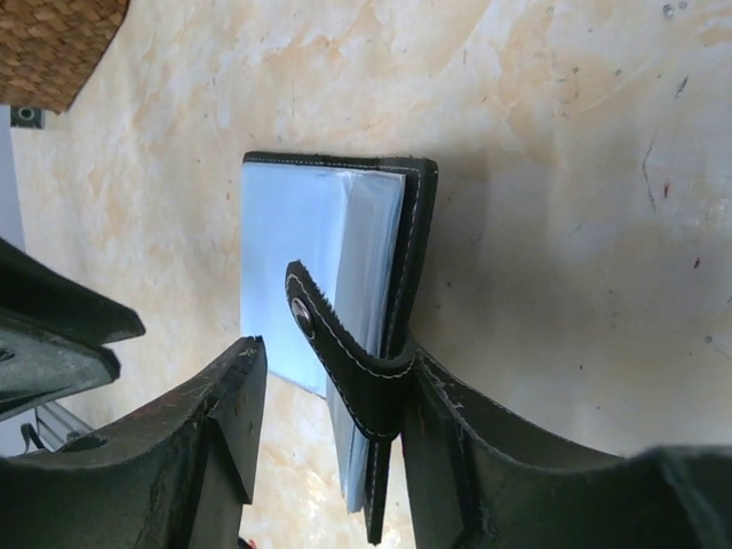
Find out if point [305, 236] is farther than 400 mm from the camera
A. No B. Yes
A. No
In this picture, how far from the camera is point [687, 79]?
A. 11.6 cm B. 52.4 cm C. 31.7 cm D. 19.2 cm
A. 11.6 cm
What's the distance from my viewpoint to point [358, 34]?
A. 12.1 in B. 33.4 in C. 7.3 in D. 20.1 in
C. 7.3 in
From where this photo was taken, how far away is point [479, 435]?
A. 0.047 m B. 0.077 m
B. 0.077 m
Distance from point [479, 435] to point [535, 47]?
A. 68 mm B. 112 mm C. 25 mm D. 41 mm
B. 112 mm
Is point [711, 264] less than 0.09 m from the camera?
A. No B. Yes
A. No
